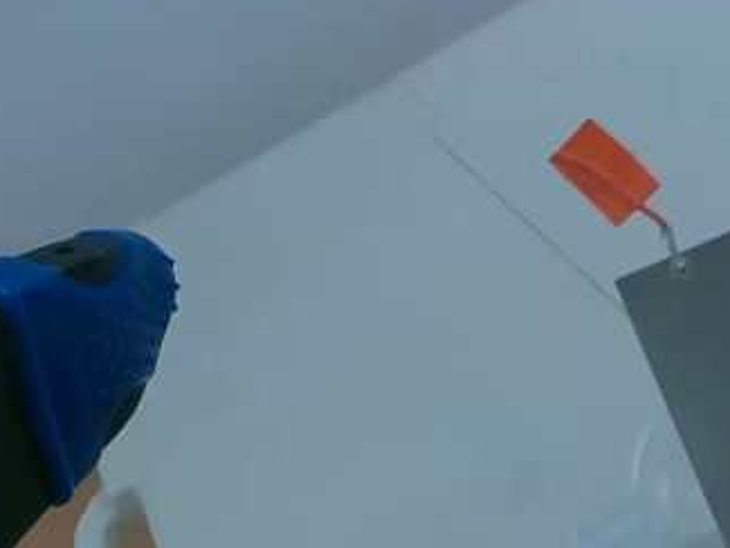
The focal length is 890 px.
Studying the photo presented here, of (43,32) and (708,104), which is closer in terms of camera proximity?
(708,104)

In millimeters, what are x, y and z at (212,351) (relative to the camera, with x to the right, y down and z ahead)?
(-88, 45, 527)

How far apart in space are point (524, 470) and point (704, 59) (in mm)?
320

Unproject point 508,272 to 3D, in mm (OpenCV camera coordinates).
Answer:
(81, -1, 492)

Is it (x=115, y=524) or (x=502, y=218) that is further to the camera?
(x=502, y=218)

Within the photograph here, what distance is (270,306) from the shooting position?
1.767 feet

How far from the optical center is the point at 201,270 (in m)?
0.58

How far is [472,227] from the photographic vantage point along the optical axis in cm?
52.8

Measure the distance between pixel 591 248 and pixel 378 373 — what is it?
0.14 m

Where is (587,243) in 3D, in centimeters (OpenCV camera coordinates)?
(12.5, -1.7, 48.7)

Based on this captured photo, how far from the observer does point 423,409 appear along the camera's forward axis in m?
0.45

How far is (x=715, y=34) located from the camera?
577 mm

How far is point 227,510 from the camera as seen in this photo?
44.1 cm

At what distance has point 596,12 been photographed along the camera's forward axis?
0.64m

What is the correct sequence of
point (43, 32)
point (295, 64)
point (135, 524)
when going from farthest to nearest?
point (295, 64) → point (43, 32) → point (135, 524)

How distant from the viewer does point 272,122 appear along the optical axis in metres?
0.79

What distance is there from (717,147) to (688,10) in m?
0.15

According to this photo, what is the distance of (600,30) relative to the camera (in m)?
0.62

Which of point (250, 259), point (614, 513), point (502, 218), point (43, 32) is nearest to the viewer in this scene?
point (614, 513)

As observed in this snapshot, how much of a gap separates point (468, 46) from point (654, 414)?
0.36 metres

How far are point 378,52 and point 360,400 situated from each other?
1.392 feet

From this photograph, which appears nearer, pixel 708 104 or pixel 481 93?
pixel 708 104

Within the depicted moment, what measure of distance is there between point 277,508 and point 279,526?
0.034 feet
